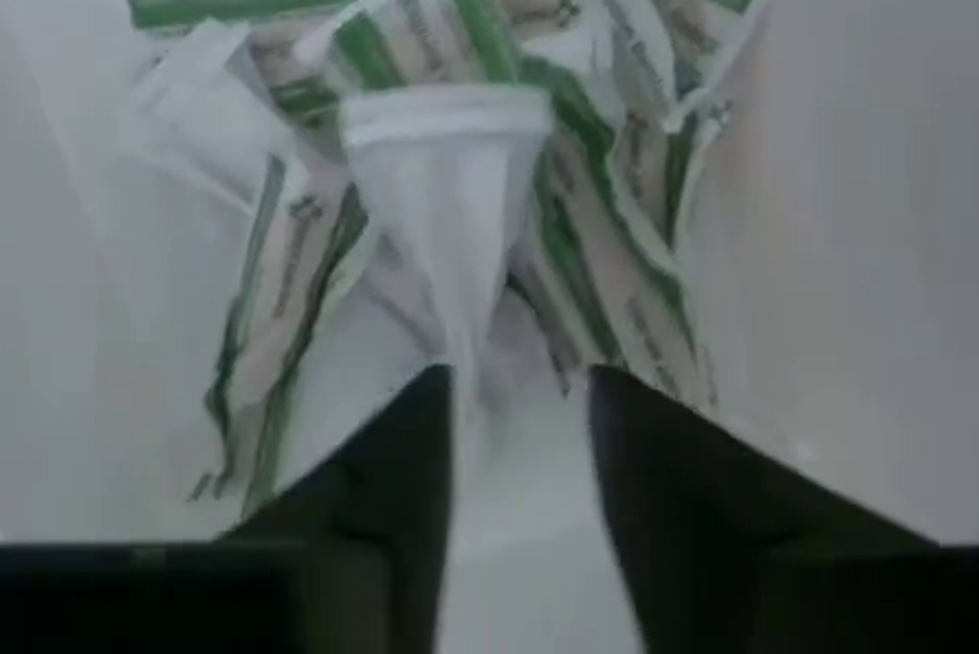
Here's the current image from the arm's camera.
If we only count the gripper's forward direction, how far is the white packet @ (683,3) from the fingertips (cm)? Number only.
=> 3.2
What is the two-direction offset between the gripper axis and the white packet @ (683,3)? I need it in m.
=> right: 0.029; up: 0.056
